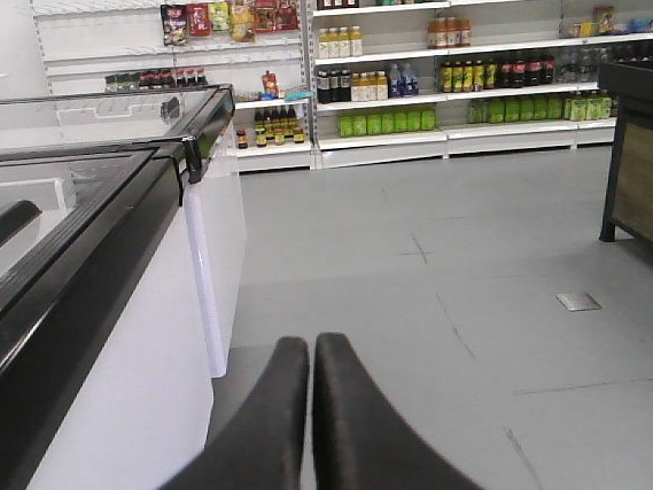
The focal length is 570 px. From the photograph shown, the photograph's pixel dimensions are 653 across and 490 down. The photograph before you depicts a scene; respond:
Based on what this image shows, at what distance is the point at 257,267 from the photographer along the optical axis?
2467 millimetres

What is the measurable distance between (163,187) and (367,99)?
3.24 meters

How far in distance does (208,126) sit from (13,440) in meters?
0.88

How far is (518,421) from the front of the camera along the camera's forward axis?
149.5cm

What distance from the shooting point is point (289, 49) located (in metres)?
3.95

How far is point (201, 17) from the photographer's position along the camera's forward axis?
3.80 meters

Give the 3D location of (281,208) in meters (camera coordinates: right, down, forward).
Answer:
(-0.253, -0.208, 3.187)

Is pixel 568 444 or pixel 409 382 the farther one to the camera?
pixel 409 382

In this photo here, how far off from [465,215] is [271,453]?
293.7cm

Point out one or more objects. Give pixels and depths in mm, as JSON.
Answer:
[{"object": "white chest freezer", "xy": [118, 359], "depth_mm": 578}]

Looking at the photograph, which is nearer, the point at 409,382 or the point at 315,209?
the point at 409,382

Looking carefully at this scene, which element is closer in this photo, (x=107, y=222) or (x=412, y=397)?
(x=107, y=222)

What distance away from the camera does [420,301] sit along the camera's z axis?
2.10 meters

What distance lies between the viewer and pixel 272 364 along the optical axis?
0.10 metres

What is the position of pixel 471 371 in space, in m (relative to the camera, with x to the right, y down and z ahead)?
(0.426, 0.372, 1.699)

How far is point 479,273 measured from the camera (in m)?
2.30

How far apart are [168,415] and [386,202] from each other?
2509mm

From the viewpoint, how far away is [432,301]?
6.893 ft
